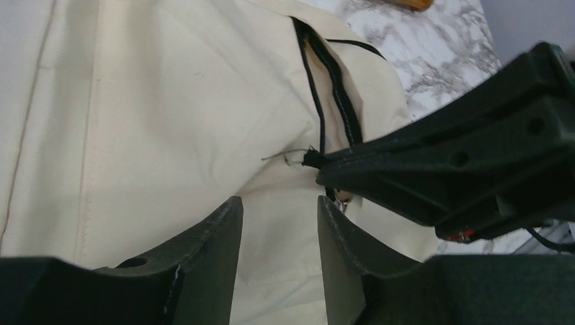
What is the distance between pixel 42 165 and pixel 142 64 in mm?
80

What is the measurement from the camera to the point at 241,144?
0.664 ft

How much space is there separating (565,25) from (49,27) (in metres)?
0.836

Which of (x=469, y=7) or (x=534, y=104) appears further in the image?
(x=469, y=7)

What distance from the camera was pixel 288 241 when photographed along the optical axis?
217 mm

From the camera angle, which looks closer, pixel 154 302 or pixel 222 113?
pixel 154 302

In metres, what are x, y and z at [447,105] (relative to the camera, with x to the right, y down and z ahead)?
(0.084, -0.030, 0.162)

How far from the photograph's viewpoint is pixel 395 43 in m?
0.493

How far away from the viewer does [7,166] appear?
148mm

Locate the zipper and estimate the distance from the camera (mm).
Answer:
(340, 93), 283 mm

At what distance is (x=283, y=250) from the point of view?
0.705ft

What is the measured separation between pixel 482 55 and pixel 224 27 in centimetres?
63.8

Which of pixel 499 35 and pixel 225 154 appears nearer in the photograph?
pixel 225 154

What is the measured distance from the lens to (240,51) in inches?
8.73

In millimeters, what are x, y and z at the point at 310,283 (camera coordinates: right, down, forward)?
(16, 87, 224)

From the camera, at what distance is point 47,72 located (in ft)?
0.546

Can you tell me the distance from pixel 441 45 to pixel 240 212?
573 millimetres

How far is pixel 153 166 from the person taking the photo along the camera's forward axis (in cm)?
18.5
